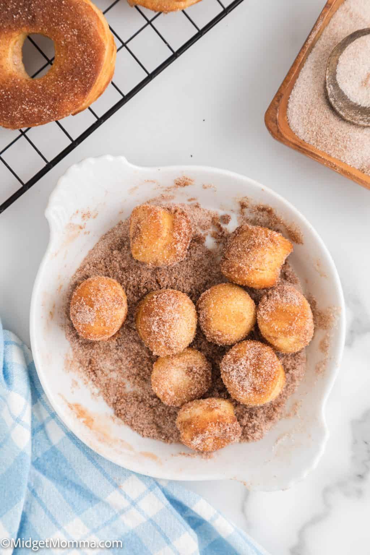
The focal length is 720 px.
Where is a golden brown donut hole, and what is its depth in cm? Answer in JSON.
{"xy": [252, 373], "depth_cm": 39.9}
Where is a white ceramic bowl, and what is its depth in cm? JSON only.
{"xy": [91, 411], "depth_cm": 43.6}
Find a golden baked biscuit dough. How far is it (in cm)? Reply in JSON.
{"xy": [254, 256], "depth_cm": 40.0}
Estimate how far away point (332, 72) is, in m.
0.41
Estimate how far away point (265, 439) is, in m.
0.42
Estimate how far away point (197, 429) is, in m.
0.40
